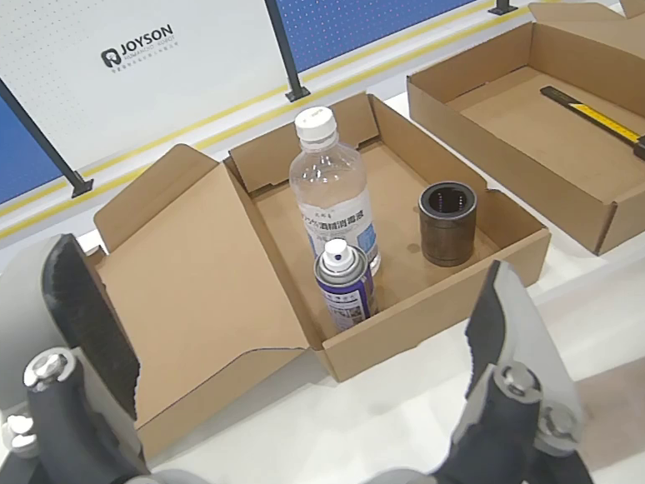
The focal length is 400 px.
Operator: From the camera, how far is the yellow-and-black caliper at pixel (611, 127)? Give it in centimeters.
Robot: About 45 cm.
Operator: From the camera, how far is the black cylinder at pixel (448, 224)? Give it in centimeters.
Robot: About 35 cm.
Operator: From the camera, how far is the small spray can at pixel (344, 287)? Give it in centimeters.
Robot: About 31 cm.
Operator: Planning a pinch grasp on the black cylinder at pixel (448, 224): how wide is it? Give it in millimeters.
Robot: About 48 mm, judging by the image.
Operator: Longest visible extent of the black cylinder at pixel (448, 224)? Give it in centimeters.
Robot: It comes to about 8 cm.
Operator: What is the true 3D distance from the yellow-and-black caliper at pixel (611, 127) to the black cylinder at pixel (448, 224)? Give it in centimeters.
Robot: Somewhere around 28 cm.
